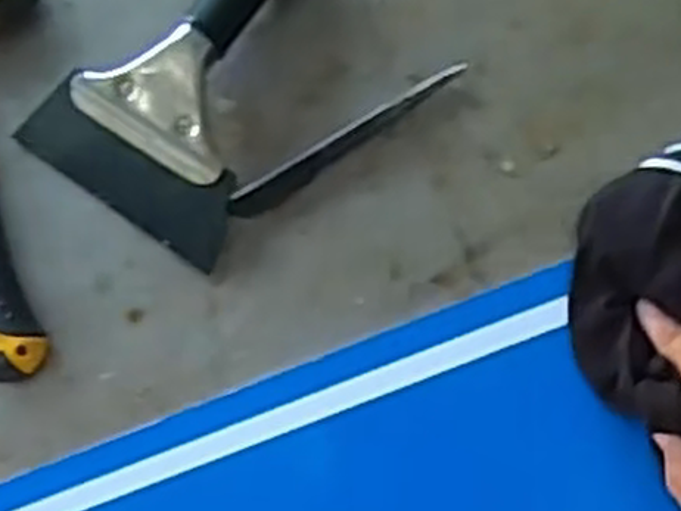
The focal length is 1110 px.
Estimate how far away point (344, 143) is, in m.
0.548
